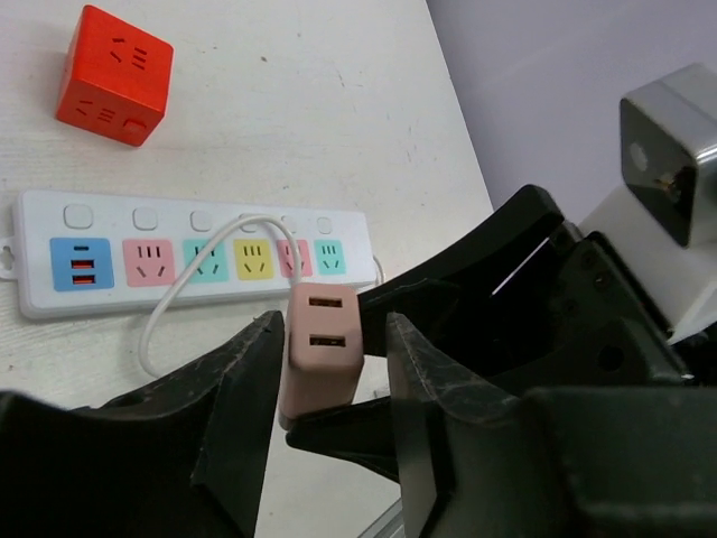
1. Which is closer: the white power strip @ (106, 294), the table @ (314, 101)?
The white power strip
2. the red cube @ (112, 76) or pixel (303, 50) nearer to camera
The red cube @ (112, 76)
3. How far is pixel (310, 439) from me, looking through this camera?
15.7 centimeters
